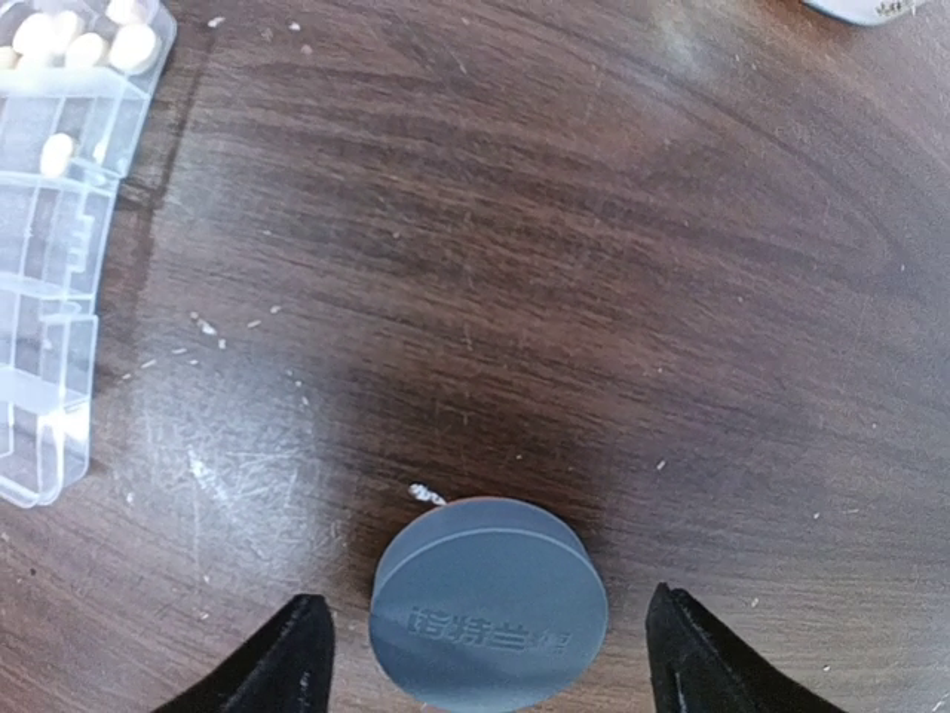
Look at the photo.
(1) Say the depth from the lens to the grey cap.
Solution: 9.3 centimeters
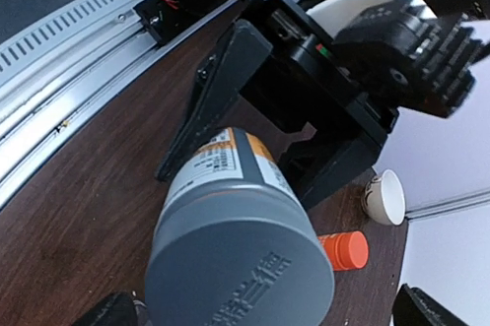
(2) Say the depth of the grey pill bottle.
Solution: 7.6 centimeters
